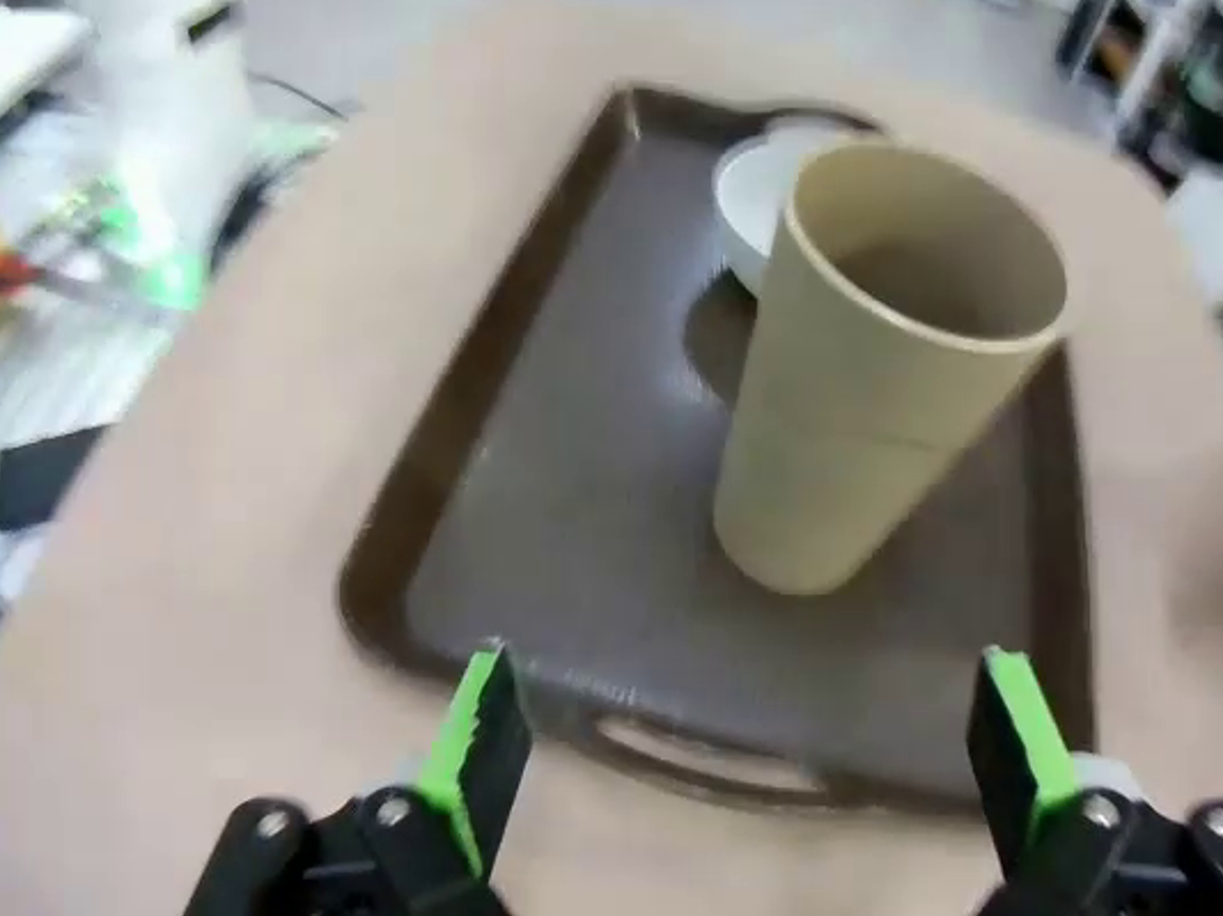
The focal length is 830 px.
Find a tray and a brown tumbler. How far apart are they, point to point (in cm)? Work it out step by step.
Tray: pixel (538, 519), depth ~ 31.9 cm
Brown tumbler: pixel (941, 295), depth ~ 26.8 cm
Gap in the image plane ~ 16.6 cm
Depth gap = 31.9 - 26.8 = 5.1 cm
Straight-line distance = sqrt(gap in the image plane**2 + depth gap**2) = sqrt(16.6**2 + 5.1**2) = 17.4 cm
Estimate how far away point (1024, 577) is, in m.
0.347
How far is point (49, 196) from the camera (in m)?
0.482
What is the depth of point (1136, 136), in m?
2.463
